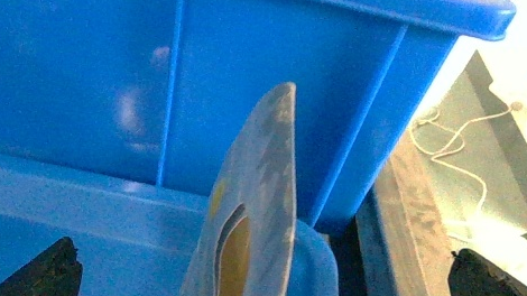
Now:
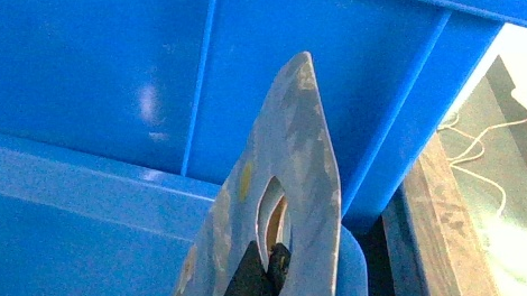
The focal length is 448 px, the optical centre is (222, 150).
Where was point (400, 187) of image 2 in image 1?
[371, 190]
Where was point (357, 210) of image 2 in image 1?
[328, 216]
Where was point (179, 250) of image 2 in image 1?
[156, 260]
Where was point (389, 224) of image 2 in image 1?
[362, 226]
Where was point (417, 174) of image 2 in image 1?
[388, 176]
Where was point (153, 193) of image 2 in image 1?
[130, 204]
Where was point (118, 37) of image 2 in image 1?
[89, 53]
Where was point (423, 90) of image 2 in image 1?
[387, 98]
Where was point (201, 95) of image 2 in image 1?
[173, 108]
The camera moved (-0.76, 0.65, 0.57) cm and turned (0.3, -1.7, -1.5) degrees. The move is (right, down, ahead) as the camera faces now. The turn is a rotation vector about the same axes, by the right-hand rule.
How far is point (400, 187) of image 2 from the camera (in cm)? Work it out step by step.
Same point in image 1: (371, 190)
Lens distortion: small
Without the rotation = (371, 190) rotated by (-0.3, 1.7, 1.5) degrees = (385, 197)
Shift in x = 385 − 400 = -15 px
Pixels from centre = 385 − 222 = 163 px
Depth = (focal length × move right − pixels from centre × move ahead) ÷ shift = (448 × (-0.76) − 163 × 0.57) ÷ (-15) = (-340.48 − 92.91) ÷ (-15) = -433.39 ÷ (-15) = 28.9 cm
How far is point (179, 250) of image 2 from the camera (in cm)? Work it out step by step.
Same point in image 1: (156, 260)
Lens distortion: small
Without the rotation = (156, 260) rotated by (-0.3, 1.7, 1.5) degrees = (167, 260)
Shift in x = 167 − 179 = -12 px
Pixels from centre = 167 − 222 = -55 px
Depth = (focal length × move right − pixels from centre × move ahead) ÷ shift = (448 × (-0.76) − (-55) × 0.57) ÷ (-12) = (-340.48 − (-31.35)) ÷ (-12) = -309.13 ÷ (-12) = 25.8 cm
